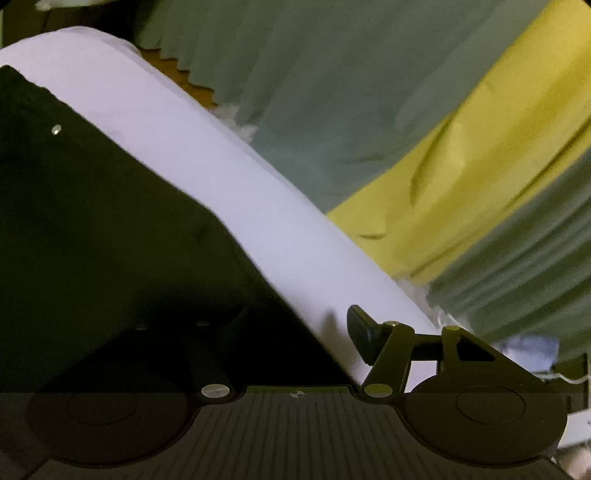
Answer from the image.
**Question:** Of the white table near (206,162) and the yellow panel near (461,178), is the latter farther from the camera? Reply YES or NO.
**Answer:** YES

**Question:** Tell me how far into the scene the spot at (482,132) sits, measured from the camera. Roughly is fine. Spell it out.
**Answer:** Four hundred eighty-nine millimetres

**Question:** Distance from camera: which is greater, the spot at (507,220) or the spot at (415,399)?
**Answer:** The spot at (507,220)

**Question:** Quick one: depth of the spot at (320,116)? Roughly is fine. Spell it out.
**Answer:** Seven hundred twenty-five millimetres

